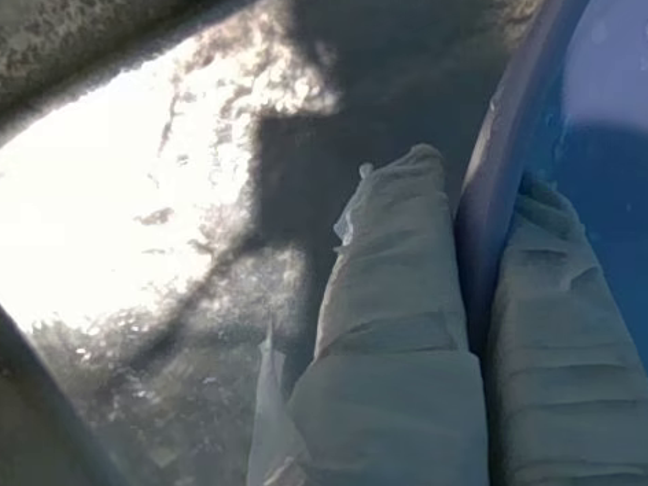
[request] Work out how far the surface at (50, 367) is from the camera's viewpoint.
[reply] It's about 46.4 centimeters away.
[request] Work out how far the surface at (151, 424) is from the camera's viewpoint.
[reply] It's about 48.1 centimeters away.
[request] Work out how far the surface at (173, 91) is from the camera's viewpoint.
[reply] It's about 45.7 centimeters away.
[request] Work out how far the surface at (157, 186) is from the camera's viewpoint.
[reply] It's about 46.2 centimeters away.
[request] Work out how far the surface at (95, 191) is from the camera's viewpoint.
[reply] It's about 45.6 centimeters away.
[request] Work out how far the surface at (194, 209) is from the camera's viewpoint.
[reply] It's about 46.8 centimeters away.
